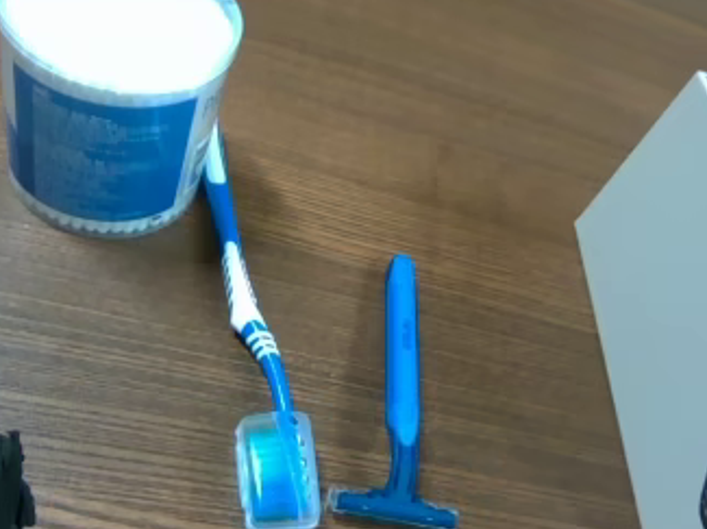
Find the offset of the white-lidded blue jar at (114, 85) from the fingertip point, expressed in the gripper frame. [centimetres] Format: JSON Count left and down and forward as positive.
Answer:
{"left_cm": 7.8, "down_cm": -1.4, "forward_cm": 14.2}
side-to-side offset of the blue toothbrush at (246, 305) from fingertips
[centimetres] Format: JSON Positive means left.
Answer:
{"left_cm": 4.5}
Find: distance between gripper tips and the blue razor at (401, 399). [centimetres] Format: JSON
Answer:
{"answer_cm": 16.3}
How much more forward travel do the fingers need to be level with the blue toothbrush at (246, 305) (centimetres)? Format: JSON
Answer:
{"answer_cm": 15.2}
